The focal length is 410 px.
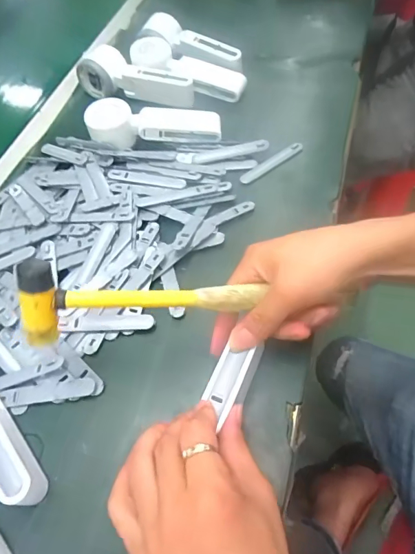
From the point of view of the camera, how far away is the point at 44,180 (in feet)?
1.672

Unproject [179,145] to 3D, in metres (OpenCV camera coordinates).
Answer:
(-0.036, -0.168, 0.519)

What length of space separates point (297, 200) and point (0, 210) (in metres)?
0.352

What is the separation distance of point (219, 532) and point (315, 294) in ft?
0.564

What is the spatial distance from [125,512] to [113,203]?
1.027ft

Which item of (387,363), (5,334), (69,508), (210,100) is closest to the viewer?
(69,508)

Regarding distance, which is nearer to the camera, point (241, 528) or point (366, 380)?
point (241, 528)

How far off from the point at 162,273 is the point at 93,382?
12.4 centimetres

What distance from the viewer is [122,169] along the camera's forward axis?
500 mm

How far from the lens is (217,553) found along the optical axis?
0.226m

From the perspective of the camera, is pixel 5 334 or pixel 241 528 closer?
pixel 241 528

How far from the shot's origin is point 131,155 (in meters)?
0.508

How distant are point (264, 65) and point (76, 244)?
40.3cm

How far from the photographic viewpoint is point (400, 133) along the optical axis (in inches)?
30.93

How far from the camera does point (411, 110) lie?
30.39 inches

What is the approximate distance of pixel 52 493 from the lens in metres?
0.337

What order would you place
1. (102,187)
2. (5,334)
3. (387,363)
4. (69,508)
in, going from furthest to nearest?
(387,363) → (102,187) → (5,334) → (69,508)

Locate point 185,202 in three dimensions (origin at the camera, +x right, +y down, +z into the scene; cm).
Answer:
(-2.5, -8.6, 47.2)

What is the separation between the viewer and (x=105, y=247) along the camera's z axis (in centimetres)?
43.5

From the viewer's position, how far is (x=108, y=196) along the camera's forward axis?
47.7 cm

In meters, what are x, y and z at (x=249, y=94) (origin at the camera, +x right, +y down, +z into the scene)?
(0.058, -0.254, 0.564)

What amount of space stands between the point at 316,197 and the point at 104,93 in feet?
1.153

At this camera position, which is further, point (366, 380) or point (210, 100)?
point (366, 380)
